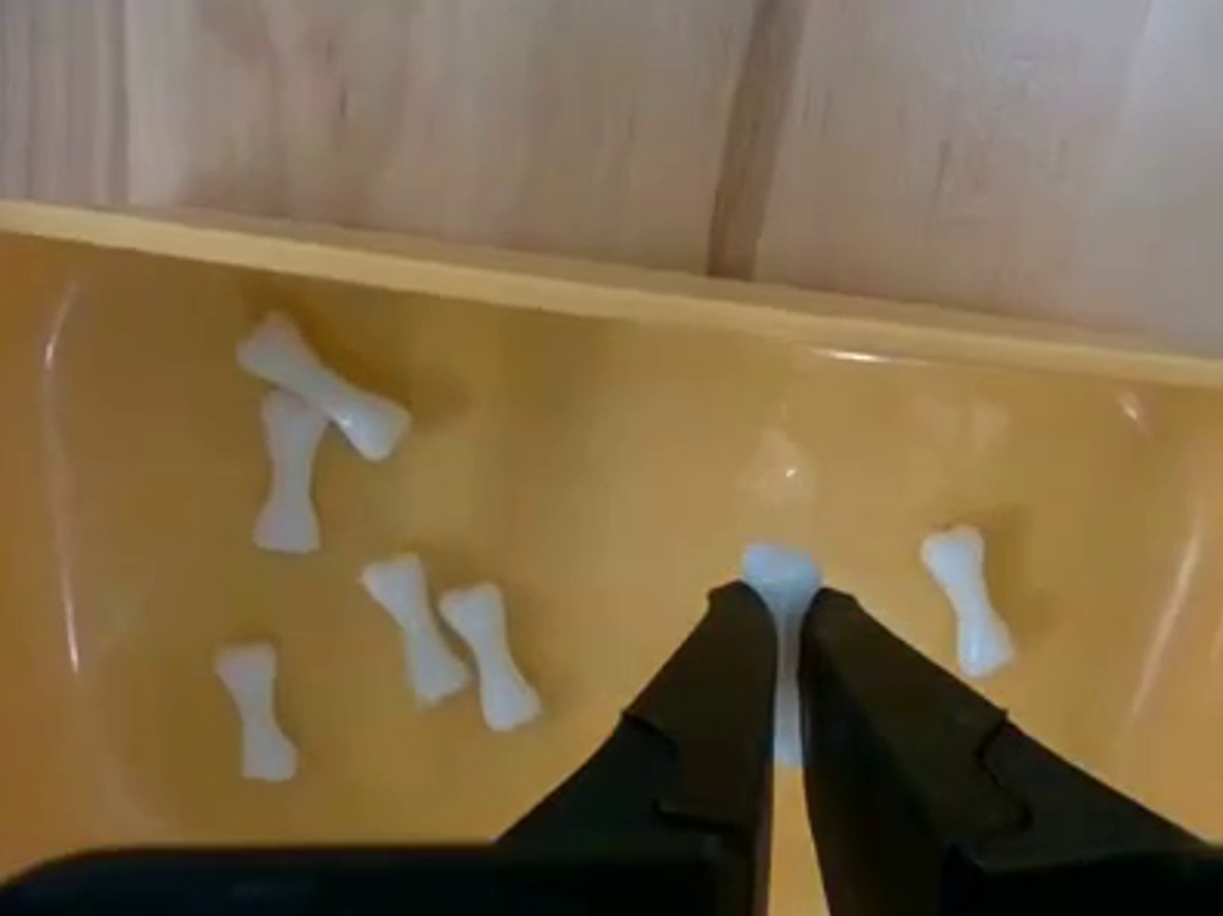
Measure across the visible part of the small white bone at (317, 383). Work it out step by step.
Physical span ≈ 2.5 cm
Edges: (253, 333), (394, 443)
Span in pixels = √((394 − 253)² + (443 − 333)²) = 179 px
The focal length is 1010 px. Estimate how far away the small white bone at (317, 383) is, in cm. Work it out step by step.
Depth = focal length × physical span / span in pixels = 1010 × 2.5 / 179 = 14.1 cm
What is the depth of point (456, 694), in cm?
16.3
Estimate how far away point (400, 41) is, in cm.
13.2
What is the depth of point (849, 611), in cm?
10.0
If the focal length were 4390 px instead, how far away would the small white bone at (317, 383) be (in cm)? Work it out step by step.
Depth = focal length × physical span / span in pixels = 4390 × 2.5 / 179 = 61.3 cm
